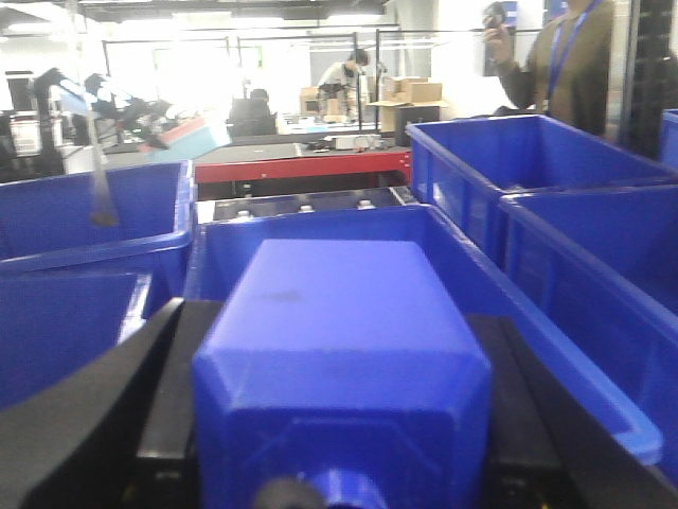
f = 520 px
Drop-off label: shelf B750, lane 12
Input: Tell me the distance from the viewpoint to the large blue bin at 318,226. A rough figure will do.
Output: 769 mm
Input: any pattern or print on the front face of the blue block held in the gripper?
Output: No, it's plain solid blue with no visible print.
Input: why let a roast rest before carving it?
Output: Resting lets the juices settle back into the meat so fewer run out when you cut it.
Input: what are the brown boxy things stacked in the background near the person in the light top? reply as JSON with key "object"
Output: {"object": "cardboard boxes"}
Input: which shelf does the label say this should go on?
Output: Shelf B750
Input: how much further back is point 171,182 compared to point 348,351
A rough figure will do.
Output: 920 mm
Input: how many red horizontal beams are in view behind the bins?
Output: Just one
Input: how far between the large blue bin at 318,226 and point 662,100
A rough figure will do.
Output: 794 mm
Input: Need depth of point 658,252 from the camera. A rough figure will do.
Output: 806 mm
